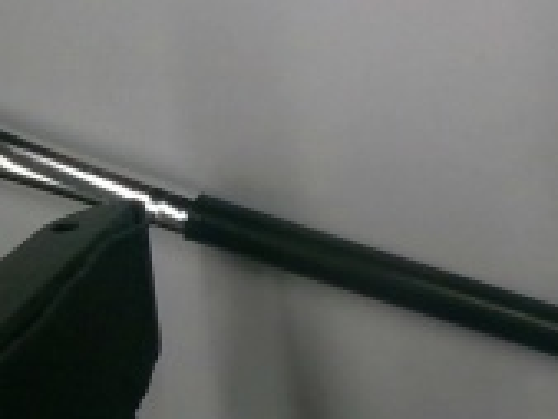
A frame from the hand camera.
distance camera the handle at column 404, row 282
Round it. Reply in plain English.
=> Looks like 11 cm.
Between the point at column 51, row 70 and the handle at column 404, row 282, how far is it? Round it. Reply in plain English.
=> Roughly 7 cm.
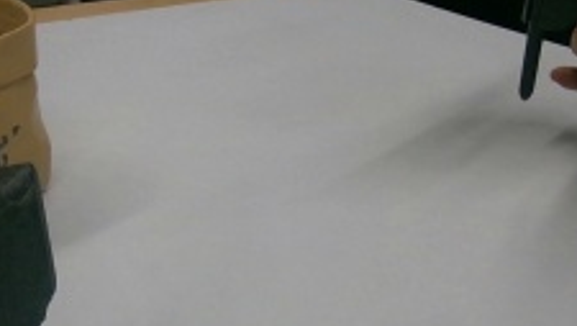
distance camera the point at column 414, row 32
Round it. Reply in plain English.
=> Looks like 58 cm.
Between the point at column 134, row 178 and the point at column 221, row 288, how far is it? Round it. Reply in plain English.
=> Roughly 9 cm.
